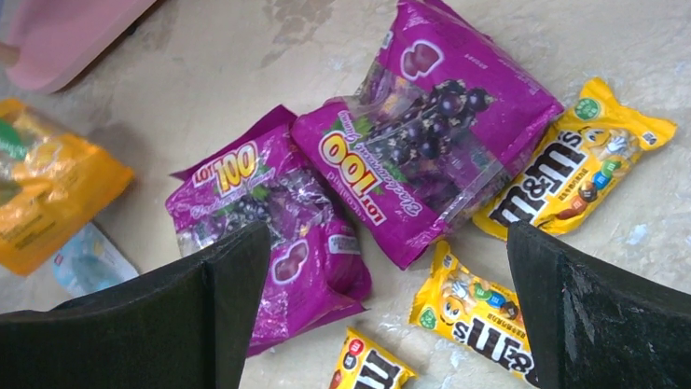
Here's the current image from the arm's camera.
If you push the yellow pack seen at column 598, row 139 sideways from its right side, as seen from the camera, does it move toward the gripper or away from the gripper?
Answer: Toward the gripper.
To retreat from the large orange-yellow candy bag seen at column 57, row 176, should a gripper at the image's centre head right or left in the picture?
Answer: Right.
